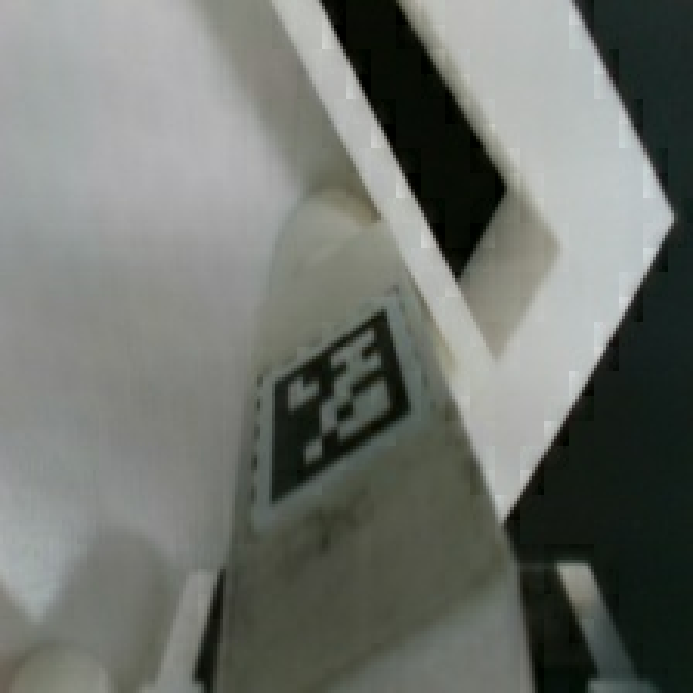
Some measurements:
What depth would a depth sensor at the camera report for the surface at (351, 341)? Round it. ~3 inches.
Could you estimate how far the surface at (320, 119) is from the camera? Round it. ~5 inches.
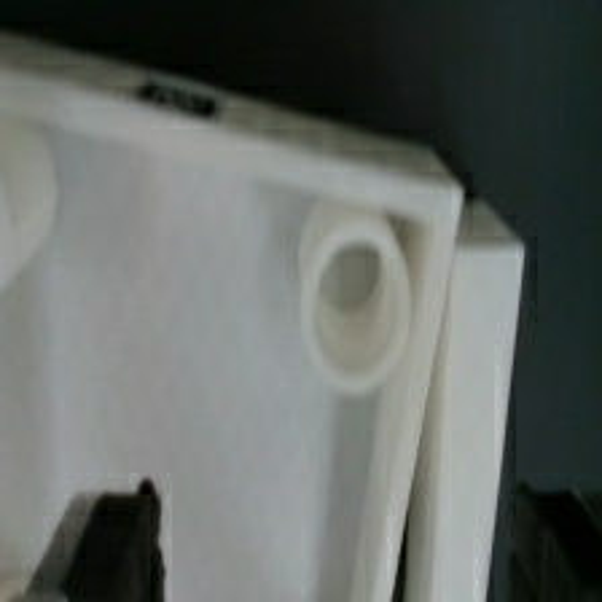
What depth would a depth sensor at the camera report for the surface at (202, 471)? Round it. ~7 inches.
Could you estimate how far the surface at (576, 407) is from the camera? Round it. ~7 inches.
